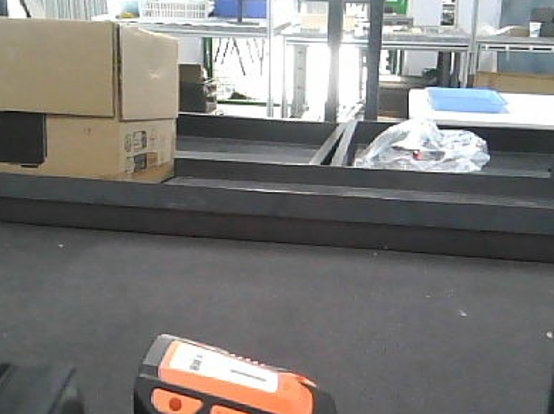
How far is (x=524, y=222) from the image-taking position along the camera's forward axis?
3.059 feet

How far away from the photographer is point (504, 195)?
46.25 inches

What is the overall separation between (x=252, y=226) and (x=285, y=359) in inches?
13.37

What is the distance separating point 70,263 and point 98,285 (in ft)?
0.293

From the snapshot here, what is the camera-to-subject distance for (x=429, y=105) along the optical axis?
224.2cm

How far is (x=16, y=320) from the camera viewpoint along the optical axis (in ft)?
2.610

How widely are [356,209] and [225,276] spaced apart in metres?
0.209

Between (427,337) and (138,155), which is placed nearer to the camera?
(427,337)

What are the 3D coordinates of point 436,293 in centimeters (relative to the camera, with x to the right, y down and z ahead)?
(19.4, 10.6, 85.0)

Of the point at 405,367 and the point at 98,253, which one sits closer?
the point at 405,367

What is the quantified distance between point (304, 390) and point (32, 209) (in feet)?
2.689

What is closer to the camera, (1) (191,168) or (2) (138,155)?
(2) (138,155)

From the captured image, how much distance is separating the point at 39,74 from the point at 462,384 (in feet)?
2.400

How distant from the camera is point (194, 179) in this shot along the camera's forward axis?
1308mm

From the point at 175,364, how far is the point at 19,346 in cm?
44.7

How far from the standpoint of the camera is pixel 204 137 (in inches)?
80.65

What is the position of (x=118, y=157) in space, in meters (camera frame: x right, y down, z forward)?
(-0.233, -0.073, 1.056)

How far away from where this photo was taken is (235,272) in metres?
0.914

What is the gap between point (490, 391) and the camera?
2.130ft

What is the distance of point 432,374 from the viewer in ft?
2.231

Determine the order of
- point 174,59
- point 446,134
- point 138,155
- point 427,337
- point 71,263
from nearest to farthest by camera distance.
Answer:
1. point 427,337
2. point 71,263
3. point 138,155
4. point 174,59
5. point 446,134

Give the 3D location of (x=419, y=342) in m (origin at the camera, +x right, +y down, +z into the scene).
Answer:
(0.150, 0.144, 0.739)

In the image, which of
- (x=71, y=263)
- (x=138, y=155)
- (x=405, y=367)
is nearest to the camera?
(x=405, y=367)
